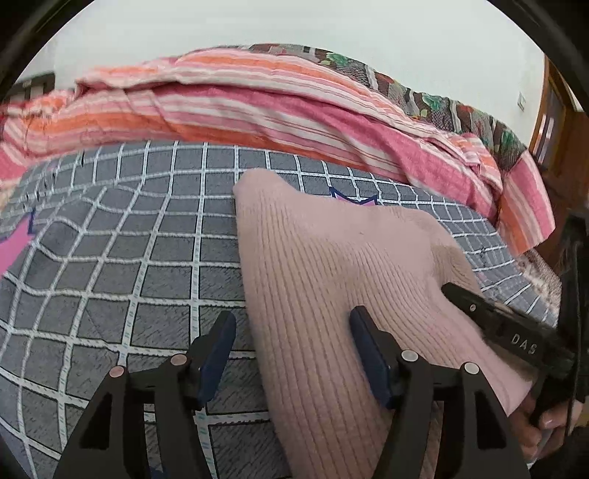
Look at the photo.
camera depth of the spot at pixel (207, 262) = 17 centimeters
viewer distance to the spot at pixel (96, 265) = 13 centimeters
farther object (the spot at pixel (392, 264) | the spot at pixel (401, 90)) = the spot at pixel (401, 90)
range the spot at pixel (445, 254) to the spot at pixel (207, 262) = 21 centimeters
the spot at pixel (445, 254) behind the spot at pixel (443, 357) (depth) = 9 centimeters
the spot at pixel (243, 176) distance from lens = 23 centimeters
